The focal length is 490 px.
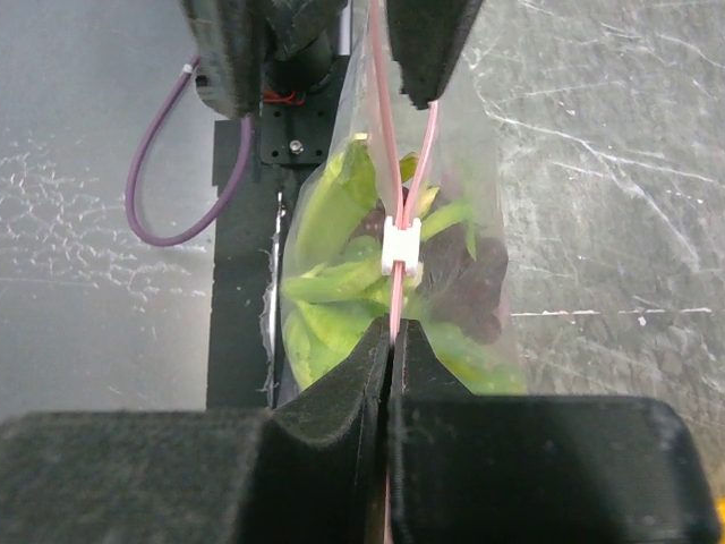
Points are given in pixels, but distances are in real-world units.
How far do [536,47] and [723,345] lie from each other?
327mm

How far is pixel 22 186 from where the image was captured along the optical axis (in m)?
0.487

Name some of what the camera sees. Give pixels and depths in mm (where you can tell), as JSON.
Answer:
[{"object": "white slider", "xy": [401, 248], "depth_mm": 128}, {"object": "pink zipper", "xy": [390, 145]}]

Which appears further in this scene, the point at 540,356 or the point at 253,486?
the point at 540,356

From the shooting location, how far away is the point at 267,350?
42.7cm

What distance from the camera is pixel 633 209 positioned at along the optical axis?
423 mm

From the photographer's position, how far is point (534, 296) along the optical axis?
0.417 metres

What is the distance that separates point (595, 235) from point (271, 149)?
1.000 ft

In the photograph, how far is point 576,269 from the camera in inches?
16.44

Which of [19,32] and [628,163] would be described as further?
[19,32]

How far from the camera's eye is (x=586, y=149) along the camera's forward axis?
440 millimetres

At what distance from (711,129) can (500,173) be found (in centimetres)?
21.0

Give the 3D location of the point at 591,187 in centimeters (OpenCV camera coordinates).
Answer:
(21.1, -7.8, 43.1)

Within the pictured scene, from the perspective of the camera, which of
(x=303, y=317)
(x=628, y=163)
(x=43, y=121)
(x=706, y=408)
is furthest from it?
(x=43, y=121)

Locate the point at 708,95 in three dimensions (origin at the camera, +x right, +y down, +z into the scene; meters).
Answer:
(0.335, -0.171, 0.438)

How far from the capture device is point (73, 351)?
1.468ft

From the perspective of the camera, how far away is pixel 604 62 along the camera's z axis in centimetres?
45.6

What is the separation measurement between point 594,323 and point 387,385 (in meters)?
0.364
